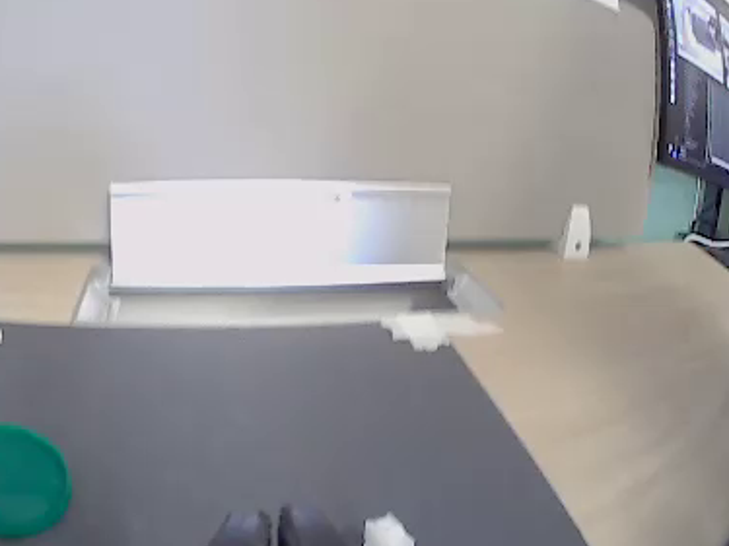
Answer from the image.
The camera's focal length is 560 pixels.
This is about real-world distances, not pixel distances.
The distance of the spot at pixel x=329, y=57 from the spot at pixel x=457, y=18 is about 5.2 inches.
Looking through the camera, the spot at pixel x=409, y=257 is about 20.8 inches away.
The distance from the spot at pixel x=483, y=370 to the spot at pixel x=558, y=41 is 13.9 inches.
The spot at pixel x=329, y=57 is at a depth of 17.4 inches.
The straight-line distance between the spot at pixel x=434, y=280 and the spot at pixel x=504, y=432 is 9.9 inches.
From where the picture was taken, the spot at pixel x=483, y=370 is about 14.6 inches away.
